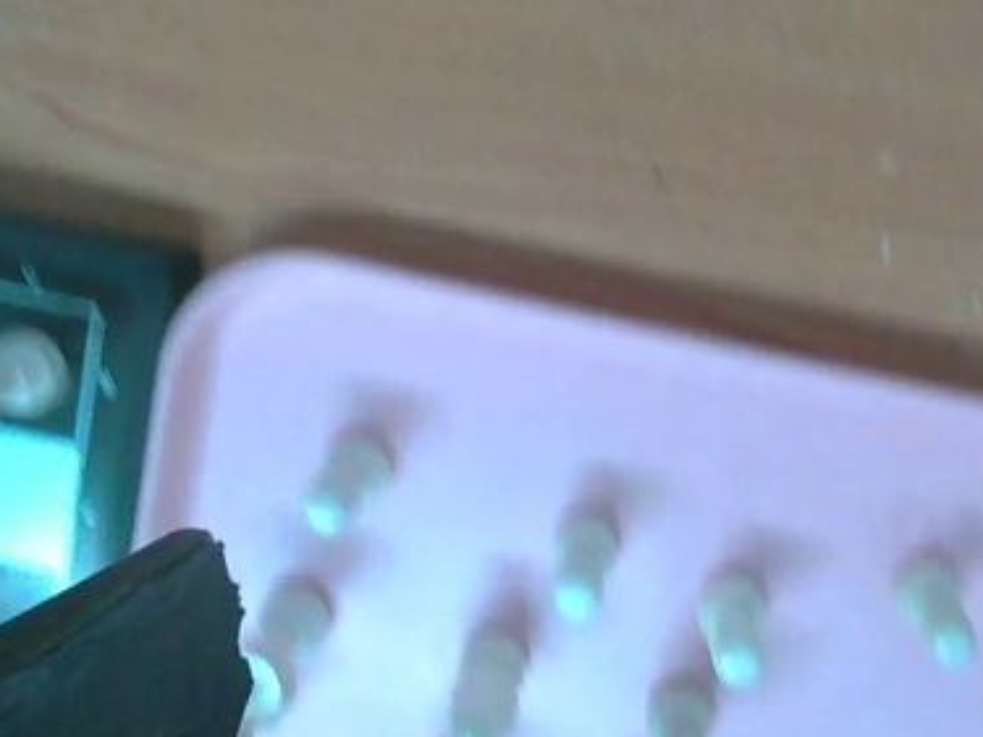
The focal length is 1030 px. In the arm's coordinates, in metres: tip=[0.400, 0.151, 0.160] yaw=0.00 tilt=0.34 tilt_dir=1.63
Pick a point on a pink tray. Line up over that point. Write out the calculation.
Pink tray: at (816, 473)
Spot straight below the gripper: (674, 325)
Error right in the picture ≈ 0.034 m
Error up in the picture ≈ -0.037 m
Picture right, in the arm's axes = (cos(yaw), sin(yaw)) = (cos(0.00), sin(0.00)) = (1.000, 0.000)
Picture up, in the arm's axes = (-sin(yaw), cos(yaw)) = (0.000, 1.000)
Move = error right × picture right + error up × picture up = 0.034 × (1.000, 0.000) + (-0.037) × (0.000, 1.000) = (0.034, -0.037) m
Target = tip + move = (0.400, 0.151) + (0.034, -0.037) = (0.434, 0.114) m
Distance to move = √(0.034² + (-0.037)²) = 0.050 m
Lined up to begin with (within 0.02 m)? 0.050 ≥ 0.02, so no
